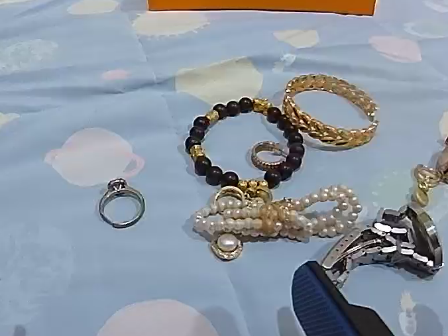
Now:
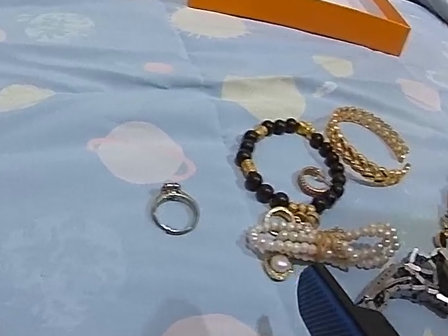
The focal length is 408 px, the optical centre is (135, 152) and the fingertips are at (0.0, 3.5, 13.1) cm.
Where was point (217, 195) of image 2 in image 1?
[165, 184]
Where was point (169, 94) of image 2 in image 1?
[123, 97]
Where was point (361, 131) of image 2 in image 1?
[322, 97]
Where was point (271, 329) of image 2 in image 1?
[218, 310]
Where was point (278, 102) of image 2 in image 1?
[233, 84]
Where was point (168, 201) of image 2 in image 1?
[115, 197]
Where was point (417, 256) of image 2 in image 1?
[385, 216]
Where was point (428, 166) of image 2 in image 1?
[404, 120]
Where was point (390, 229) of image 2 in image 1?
[345, 191]
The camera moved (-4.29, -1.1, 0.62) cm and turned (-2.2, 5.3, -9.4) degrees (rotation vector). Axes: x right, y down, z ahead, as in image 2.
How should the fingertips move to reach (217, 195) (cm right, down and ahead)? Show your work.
In image 1: (165, 184)
Lens distortion: small
Corrected for the turn = (165, 184) rotated by (2.2, -5.3, 9.4) degrees = (123, 170)
Shift in x = 123 - 217 = -94 px
Pixels from centre = 123 - 135 = -12 px
Depth = (focal length · move right - pixels from centre · move ahead) / shift = (408 · (-4.29) - (-12) · 0.62) / (-94) = (-1750.32 - (-7.44)) / (-94) = -1742.88 / (-94) = 18.5 cm
Right of the camera = (x - centre x) · depth / focal length = (217 - 135) · 18.5 / 408 = 3.7 cm
Down from the camera = (y - centre y) · depth / focal length = (195 - 152) · 18.5 / 408 = 1.9 cm
From the fingertips = (right, down, depth) - fingertips = (3.7, 1.9, 18.5) - (0.0, 3.5, 13.1) = (3.7, -1.6, 5.4) cm
Would closing now pinch that exact spot? no
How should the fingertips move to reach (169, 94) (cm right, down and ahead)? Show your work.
In image 1: (123, 97)
Lens distortion: small
Corrected for the turn = (123, 97) rotated by (2.2, -5.3, 9.4) degrees = (96, 76)
Shift in x = 96 - 169 = -73 px
Pixels from centre = 96 - 135 = -39 px
Depth = (focal length · move right - pixels from centre · move ahead) / shift = (408 · (-4.29) - (-39) · 0.62) / (-73) = (-1750.32 - (-24.18)) / (-73) = -1726.14 / (-73) = 23.6 cm
Right of the camera = (x - centre x) · depth / focal length = (169 - 135) · 23.6 / 408 = 2.0 cm
Down from the camera = (y - centre y) · depth / focal length = (94 - 152) · 23.6 / 408 = -3.4 cm
From the fingertips = (right, down, depth) - fingertips = (2.0, -3.4, 23.6) - (0.0, 3.5, 13.1) = (2.0, -6.9, 10.5) cm
Would closing now pinch that exact spot? no
